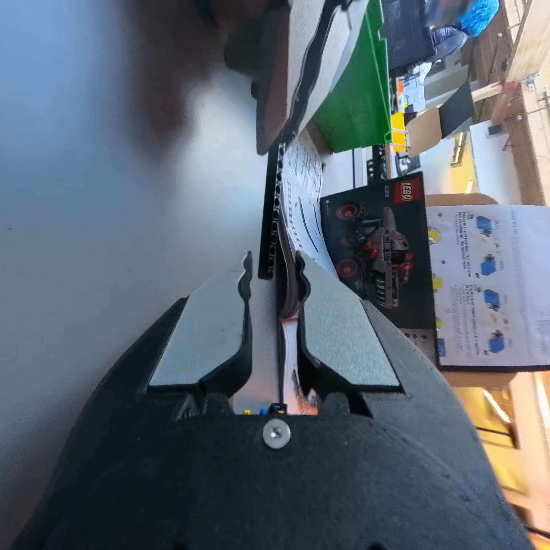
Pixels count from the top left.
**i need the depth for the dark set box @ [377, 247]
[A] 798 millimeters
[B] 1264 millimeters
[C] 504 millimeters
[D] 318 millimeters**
D

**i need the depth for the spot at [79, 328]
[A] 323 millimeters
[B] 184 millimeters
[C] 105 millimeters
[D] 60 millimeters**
C

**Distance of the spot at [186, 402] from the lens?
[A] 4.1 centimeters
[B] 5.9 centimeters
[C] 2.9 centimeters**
B

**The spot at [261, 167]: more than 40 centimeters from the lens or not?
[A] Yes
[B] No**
B

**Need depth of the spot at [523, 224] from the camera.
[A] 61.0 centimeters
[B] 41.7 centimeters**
B

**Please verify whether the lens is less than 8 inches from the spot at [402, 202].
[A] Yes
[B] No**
B

